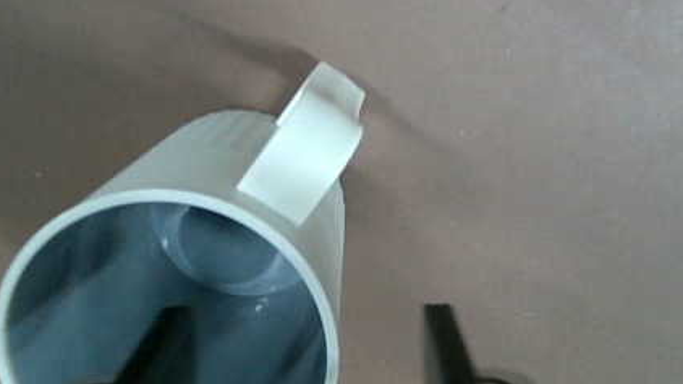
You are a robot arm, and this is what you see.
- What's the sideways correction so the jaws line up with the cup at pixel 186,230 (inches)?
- left 1.8 inches
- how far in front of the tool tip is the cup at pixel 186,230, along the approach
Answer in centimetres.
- 5.9 centimetres
